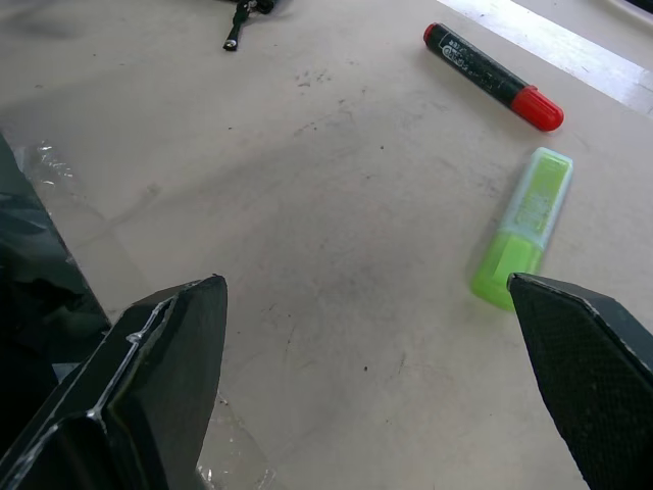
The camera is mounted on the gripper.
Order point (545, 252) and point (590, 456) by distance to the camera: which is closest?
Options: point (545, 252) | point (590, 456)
point (590, 456)
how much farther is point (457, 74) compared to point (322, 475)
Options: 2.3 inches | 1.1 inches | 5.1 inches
5.1 inches
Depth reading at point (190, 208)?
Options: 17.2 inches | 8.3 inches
8.3 inches
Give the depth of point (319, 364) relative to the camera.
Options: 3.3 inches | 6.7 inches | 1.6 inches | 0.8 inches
6.7 inches
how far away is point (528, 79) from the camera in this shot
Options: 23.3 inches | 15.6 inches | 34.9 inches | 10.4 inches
10.4 inches
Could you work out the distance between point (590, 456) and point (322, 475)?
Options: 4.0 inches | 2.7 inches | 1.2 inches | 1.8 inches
4.0 inches
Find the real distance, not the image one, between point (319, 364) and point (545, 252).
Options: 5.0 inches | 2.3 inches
5.0 inches
